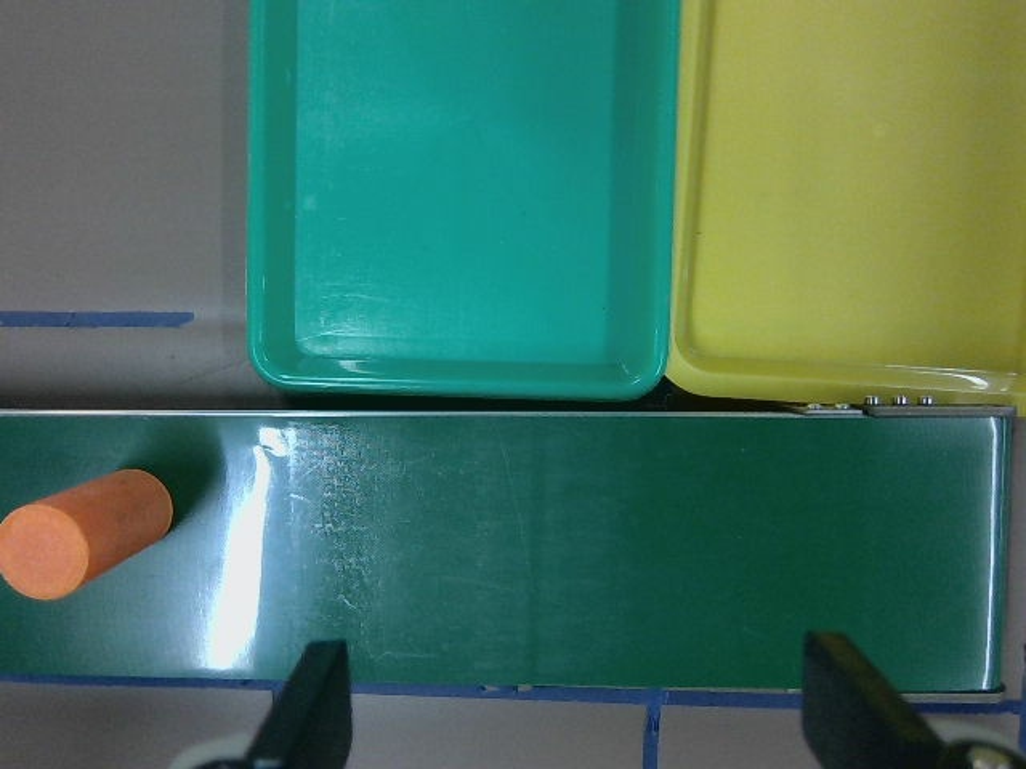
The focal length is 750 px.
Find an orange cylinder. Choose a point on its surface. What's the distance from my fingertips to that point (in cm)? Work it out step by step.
Where the fingertips would meet: at (571, 652), depth ≈ 16.0 cm
Orange cylinder: at (72, 535), depth ≈ 34.5 cm
Forward = object depth - fingertip depth = 34.5 - 16.0 = 18.5 cm
Right of the fingertips ≈ -21.7 cm
Down from the fingertips ≈ 1.3 cm
Total distance = sqrt(forward^2 + right^2 + down^2) = sqrt(18.5^2 + (-21.7)^2 + 1.3^2) = 28.5 cm
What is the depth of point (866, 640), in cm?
39.8
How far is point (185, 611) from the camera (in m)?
0.414
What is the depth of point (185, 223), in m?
0.471
